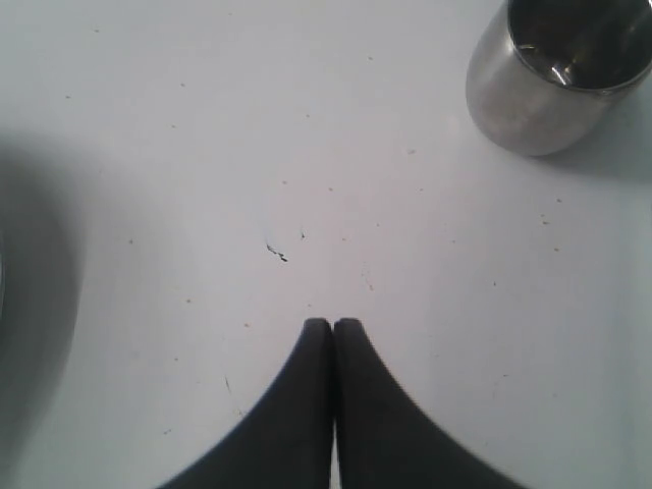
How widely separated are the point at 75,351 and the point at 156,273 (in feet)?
0.176

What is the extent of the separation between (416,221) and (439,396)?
89 mm

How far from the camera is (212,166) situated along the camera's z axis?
0.282 m

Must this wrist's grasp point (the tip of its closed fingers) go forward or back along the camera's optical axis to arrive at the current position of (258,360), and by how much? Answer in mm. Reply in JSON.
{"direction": "forward", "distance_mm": 131}

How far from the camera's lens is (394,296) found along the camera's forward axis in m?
0.258

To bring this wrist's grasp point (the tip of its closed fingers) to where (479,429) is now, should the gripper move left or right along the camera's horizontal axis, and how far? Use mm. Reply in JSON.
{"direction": "right", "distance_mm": 71}

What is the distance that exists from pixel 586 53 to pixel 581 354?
14.8cm

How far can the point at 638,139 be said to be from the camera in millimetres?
279

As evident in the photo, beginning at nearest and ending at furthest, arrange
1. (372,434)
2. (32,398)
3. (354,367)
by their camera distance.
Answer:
(372,434), (354,367), (32,398)

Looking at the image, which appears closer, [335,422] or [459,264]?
[335,422]

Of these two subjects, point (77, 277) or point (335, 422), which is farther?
point (77, 277)

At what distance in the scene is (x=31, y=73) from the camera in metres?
0.303

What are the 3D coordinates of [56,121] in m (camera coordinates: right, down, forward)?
(-0.155, -0.058, 0.293)

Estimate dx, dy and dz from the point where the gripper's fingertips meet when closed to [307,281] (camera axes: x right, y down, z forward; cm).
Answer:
(-1.1, -0.1, 14.2)

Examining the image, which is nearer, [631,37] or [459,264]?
[631,37]

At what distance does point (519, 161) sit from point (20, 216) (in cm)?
27.4

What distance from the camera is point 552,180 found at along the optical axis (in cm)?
27.4

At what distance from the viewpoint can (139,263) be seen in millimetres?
267

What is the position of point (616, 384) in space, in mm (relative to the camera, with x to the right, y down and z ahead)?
(140, 78, 242)

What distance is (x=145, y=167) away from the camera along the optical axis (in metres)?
0.283

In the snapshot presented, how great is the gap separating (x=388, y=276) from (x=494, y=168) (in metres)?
0.085

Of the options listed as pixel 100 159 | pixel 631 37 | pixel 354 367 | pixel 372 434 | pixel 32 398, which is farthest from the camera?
pixel 100 159

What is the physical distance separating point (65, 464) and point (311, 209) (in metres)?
0.171

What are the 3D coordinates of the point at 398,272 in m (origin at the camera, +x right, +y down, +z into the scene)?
(0.039, 0.026, 0.261)

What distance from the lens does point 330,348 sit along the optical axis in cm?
9.9

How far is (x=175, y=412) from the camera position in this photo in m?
0.245

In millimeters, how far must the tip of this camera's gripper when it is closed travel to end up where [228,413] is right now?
146
